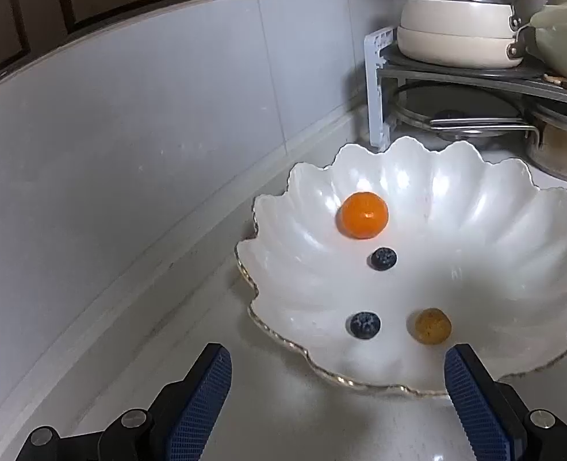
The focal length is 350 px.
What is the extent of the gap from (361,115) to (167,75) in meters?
0.327

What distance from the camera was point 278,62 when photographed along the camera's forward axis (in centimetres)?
36.4

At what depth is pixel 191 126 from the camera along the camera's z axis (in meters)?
0.304

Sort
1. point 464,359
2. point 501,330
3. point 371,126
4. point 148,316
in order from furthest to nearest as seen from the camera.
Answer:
1. point 371,126
2. point 148,316
3. point 501,330
4. point 464,359

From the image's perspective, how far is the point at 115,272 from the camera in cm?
27.6

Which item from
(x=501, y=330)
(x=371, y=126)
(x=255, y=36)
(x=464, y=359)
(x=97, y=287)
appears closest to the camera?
(x=464, y=359)

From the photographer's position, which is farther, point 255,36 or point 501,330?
point 255,36

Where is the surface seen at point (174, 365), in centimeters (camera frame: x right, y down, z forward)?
(-9.4, 11.0, 27.1)

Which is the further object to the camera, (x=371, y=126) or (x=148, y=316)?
(x=371, y=126)

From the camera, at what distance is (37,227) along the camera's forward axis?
0.693 ft

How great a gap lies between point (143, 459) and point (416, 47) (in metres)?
0.454

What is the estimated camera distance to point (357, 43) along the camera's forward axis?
47.1 centimetres

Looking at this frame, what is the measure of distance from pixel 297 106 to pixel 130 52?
228mm

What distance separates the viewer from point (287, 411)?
8.72 inches

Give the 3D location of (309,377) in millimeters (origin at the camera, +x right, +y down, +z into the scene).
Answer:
(17, 106, 239)

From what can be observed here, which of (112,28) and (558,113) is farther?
(558,113)

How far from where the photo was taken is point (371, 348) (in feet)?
0.764

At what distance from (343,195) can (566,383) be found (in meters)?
0.264

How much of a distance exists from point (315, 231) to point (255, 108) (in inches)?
5.85

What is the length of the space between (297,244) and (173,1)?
0.937 feet

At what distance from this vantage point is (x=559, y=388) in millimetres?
174

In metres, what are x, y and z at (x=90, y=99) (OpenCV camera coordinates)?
(-0.144, -0.096, 0.219)

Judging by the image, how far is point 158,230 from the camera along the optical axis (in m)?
0.304
